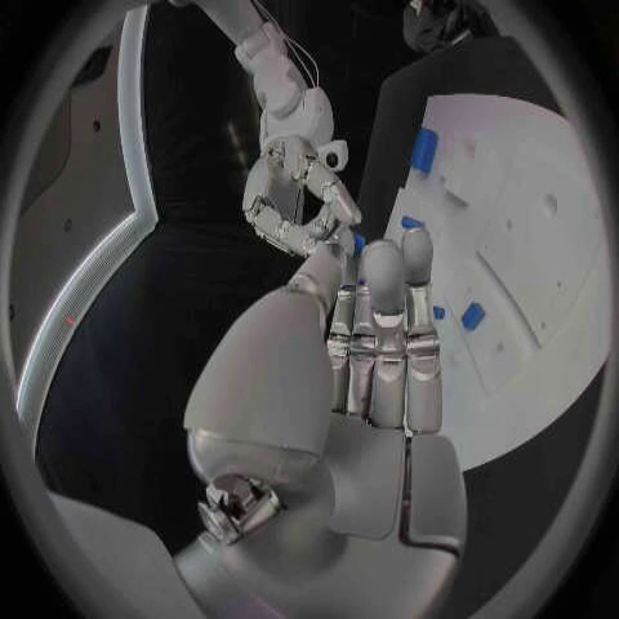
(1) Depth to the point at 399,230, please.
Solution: About 12.7 in
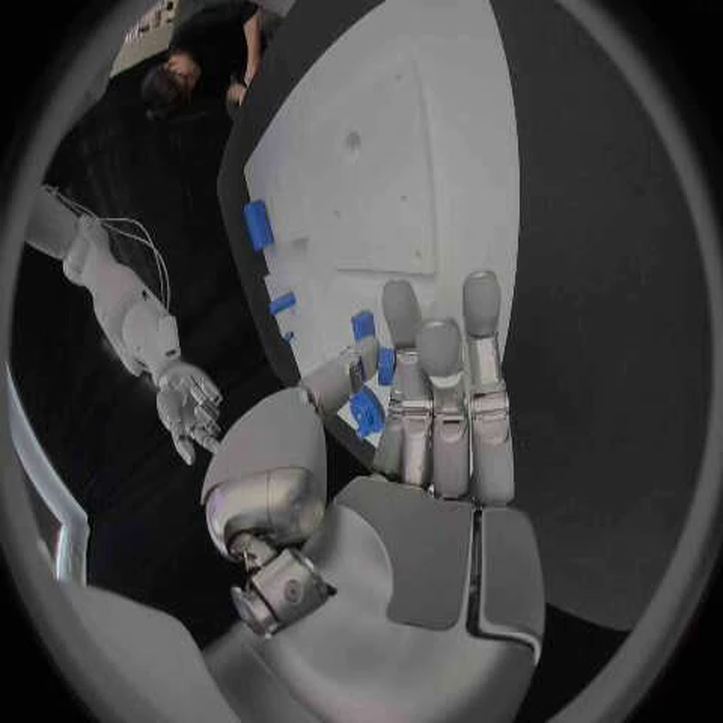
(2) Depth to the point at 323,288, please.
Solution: About 9.2 in
